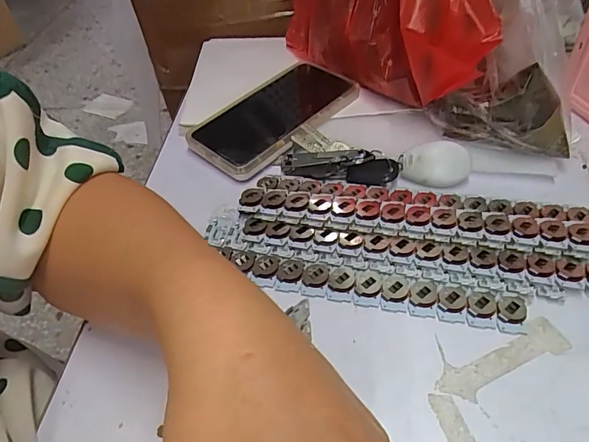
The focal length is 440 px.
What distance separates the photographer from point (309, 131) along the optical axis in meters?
0.390

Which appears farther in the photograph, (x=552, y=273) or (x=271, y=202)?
(x=271, y=202)

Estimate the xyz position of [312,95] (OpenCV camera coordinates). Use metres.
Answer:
(0.025, -0.174, 0.613)

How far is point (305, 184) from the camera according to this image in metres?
0.360

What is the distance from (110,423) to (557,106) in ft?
1.214

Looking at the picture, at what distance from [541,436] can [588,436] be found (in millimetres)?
24

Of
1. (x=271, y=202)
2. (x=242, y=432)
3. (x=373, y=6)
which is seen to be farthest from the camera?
(x=373, y=6)

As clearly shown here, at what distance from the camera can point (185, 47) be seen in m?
0.622

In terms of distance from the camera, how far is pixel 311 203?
1.096 ft

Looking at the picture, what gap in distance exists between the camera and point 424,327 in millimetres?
278

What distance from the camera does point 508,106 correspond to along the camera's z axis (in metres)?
0.333

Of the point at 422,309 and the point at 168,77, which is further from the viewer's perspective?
the point at 168,77

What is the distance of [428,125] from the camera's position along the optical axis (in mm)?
394

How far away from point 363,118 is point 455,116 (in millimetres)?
88

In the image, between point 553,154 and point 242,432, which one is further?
point 553,154

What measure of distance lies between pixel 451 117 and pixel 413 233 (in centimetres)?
12.3

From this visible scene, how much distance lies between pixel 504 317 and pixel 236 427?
207 millimetres

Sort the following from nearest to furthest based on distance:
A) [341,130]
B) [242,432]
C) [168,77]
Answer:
1. [242,432]
2. [341,130]
3. [168,77]

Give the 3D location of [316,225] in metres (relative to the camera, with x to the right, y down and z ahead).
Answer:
(0.016, 0.003, 0.325)

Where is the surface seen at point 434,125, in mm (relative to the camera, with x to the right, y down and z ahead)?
(124, -84, 388)

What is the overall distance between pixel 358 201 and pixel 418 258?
0.206 ft

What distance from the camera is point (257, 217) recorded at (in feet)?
1.102

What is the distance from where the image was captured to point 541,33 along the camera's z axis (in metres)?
0.331
